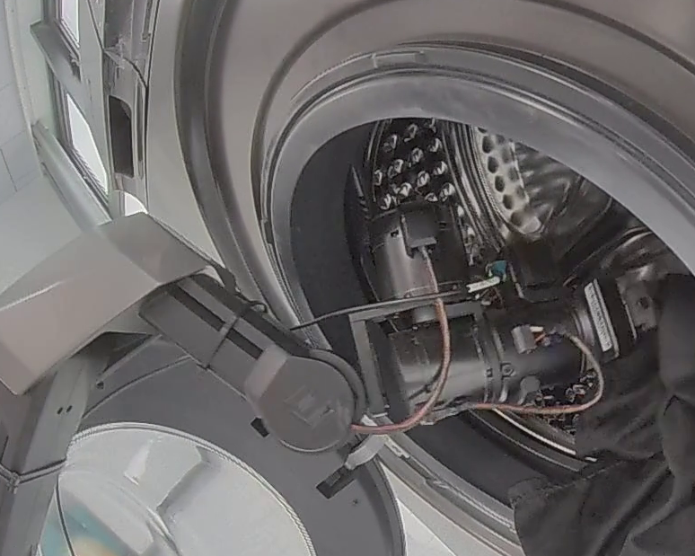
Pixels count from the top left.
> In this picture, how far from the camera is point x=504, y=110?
The camera is 4.9 inches from point x=504, y=110.
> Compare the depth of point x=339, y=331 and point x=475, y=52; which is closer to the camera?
Point x=475, y=52, by the look of it.
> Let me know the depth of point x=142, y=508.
Close to 15.2 inches.
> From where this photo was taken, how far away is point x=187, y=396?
15.1 inches from the camera.
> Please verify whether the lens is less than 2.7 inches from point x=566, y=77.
no
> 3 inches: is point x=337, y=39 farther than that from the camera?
yes
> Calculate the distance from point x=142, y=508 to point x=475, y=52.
16.7 inches or so.
